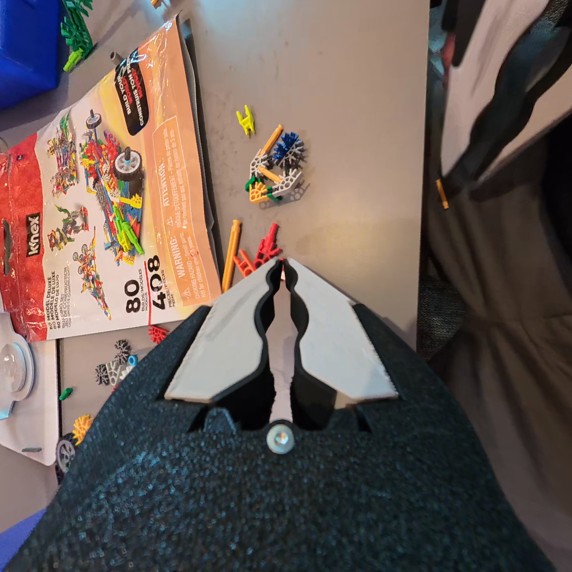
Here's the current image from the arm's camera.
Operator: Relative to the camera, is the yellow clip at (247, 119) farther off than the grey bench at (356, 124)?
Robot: yes
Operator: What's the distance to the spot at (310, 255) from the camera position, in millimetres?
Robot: 163
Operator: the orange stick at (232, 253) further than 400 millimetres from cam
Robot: no
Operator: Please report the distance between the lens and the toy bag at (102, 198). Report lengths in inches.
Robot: 10
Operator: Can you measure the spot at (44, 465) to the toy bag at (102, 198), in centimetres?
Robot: 33
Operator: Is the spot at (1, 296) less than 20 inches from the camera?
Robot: yes
